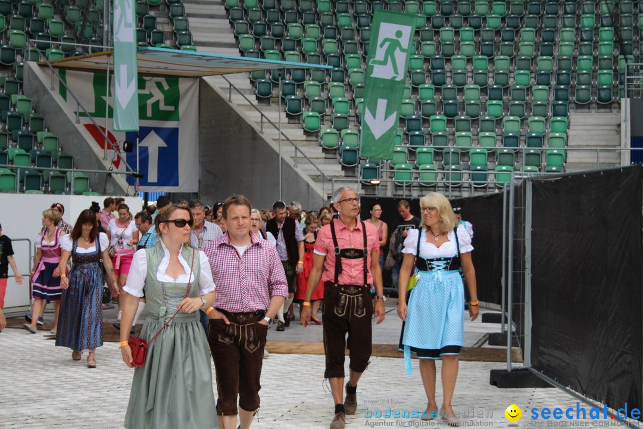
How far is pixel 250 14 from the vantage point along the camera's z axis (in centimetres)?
2836

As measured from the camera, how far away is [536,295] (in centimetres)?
816

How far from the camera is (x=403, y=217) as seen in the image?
620 inches

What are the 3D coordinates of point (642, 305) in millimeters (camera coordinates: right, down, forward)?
(1907, 540, 5516)

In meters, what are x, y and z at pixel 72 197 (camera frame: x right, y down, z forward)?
(-4.35, -0.30, 16.19)

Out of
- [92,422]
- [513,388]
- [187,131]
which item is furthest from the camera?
[187,131]

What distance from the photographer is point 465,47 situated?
27.6 meters

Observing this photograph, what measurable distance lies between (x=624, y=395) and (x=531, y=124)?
61.1 ft

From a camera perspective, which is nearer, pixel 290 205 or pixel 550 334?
pixel 550 334

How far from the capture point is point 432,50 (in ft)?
90.7

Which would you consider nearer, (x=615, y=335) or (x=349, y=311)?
(x=615, y=335)

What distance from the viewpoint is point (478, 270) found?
1527cm

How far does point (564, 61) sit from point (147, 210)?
16354 millimetres

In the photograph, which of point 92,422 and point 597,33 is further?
point 597,33

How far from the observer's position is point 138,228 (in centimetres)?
1368

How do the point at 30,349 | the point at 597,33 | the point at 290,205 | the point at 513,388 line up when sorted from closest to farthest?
the point at 513,388
the point at 30,349
the point at 290,205
the point at 597,33

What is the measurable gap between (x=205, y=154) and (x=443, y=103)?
660 centimetres

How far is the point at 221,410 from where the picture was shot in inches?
245

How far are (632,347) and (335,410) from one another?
8.37ft

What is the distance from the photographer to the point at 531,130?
77.7ft

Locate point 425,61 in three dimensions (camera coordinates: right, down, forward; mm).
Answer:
(3073, -4516, 27422)

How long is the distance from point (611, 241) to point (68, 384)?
5.60 m

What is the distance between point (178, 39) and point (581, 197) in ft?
67.4
